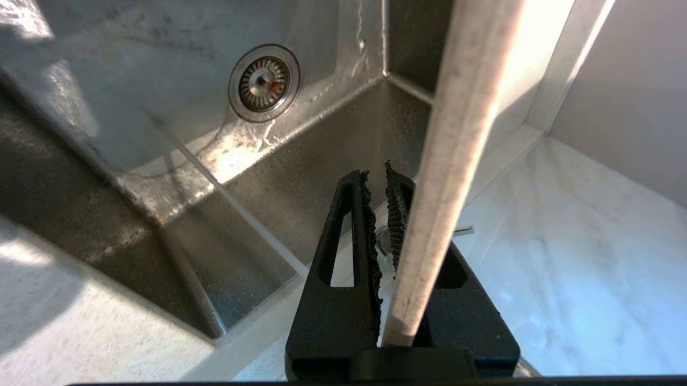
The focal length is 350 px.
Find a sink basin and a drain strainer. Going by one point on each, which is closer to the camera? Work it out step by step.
Sink basin: at (118, 66), depth: about 36.7 cm
Drain strainer: at (265, 75), depth: about 49.6 cm
Comparison: 36.7 < 49.6
Closer: sink basin
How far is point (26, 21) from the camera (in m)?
0.303
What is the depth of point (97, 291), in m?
0.237
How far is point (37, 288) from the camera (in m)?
0.206
